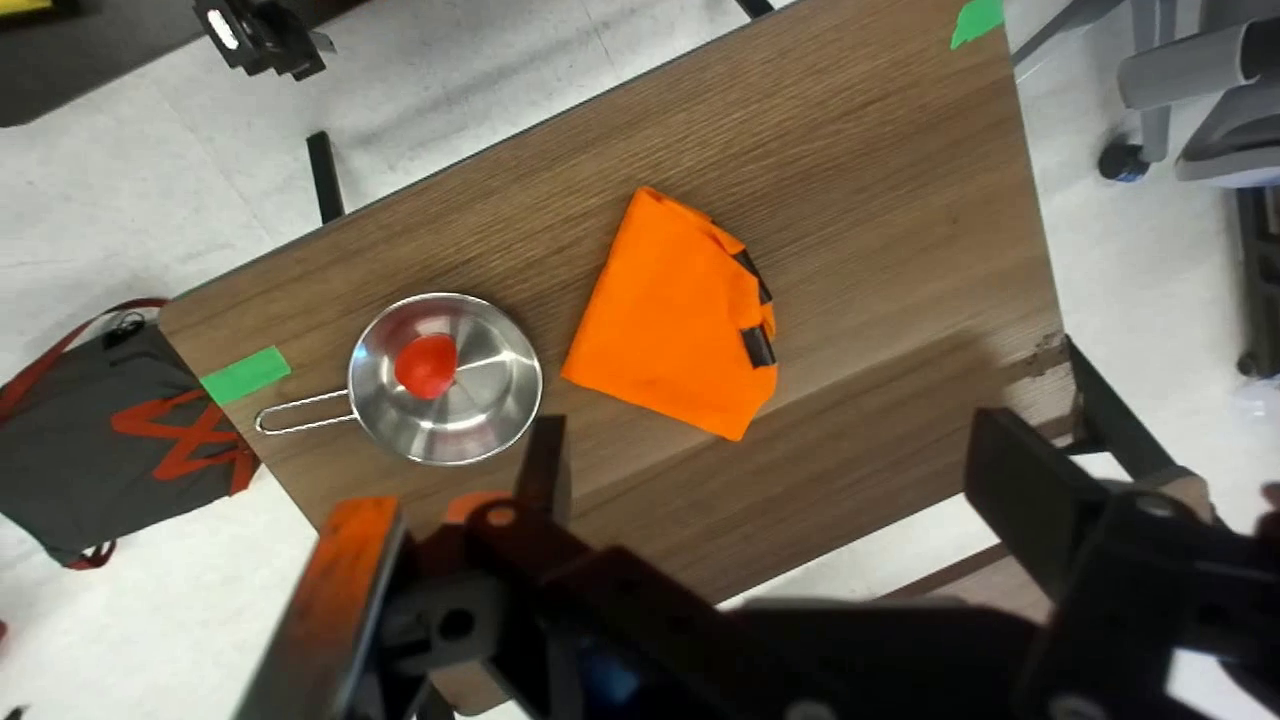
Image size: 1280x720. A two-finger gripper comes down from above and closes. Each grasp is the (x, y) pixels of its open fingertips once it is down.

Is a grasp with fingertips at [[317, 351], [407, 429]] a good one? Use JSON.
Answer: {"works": false, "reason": "finger_hits_object"}

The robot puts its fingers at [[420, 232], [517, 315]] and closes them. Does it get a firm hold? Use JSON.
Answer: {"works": false, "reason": "finger_hits_object"}

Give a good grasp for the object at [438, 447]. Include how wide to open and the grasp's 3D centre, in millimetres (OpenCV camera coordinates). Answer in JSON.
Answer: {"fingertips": [[339, 357], [465, 379]], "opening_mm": 90, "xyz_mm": [-177, 4, 541]}

